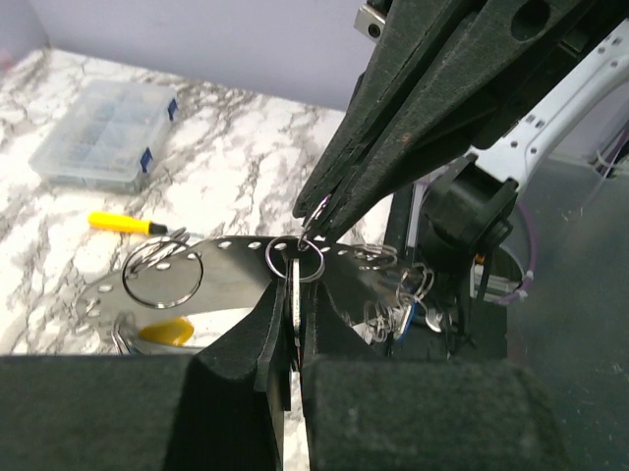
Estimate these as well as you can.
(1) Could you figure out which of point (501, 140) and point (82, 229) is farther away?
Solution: My answer is point (82, 229).
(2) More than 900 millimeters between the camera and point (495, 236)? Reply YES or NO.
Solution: NO
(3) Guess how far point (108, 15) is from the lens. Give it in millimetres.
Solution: 680 millimeters or so.
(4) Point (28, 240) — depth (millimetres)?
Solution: Roughly 464 millimeters from the viewpoint.
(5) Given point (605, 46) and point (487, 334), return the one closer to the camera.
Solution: Point (605, 46).
